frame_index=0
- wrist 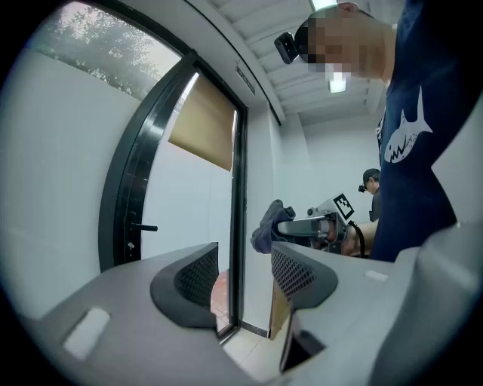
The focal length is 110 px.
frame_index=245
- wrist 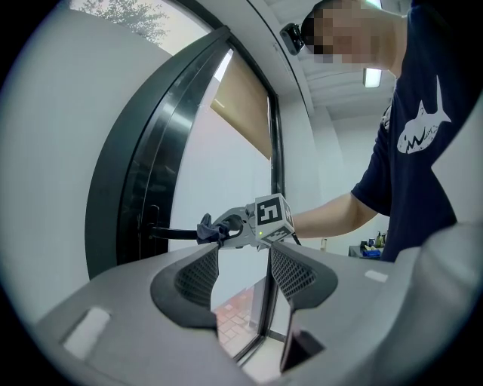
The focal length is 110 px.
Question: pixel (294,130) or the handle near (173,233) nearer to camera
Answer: the handle near (173,233)

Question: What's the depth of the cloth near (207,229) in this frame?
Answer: 22.6 cm

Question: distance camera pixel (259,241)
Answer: 20.2 cm

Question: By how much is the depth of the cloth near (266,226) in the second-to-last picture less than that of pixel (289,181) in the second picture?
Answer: 72.3 cm

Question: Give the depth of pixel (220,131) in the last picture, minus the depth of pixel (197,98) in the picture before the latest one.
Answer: -28.7 cm

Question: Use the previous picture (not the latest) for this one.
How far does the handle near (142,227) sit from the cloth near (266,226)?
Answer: 51.5 cm

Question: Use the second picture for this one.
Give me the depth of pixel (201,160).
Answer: 36.6 cm

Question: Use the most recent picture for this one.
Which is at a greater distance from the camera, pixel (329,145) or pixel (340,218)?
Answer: pixel (329,145)

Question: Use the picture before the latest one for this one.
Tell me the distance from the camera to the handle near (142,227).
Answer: 38.2 cm

